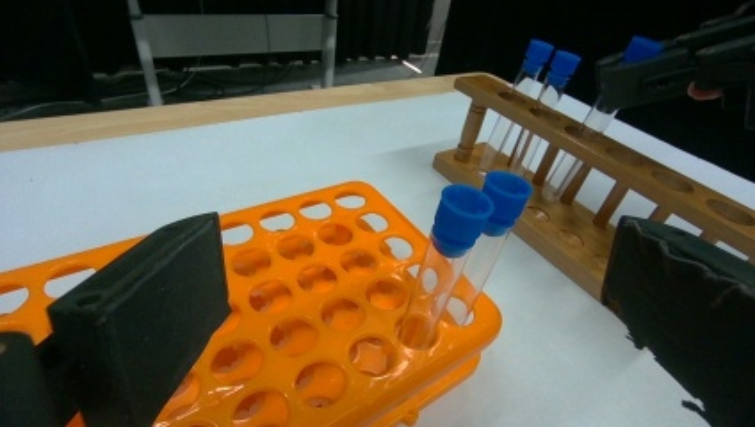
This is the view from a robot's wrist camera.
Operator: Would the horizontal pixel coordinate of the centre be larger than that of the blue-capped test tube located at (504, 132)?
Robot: No
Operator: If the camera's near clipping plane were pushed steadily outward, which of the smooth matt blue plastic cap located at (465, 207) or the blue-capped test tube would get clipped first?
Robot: The smooth matt blue plastic cap
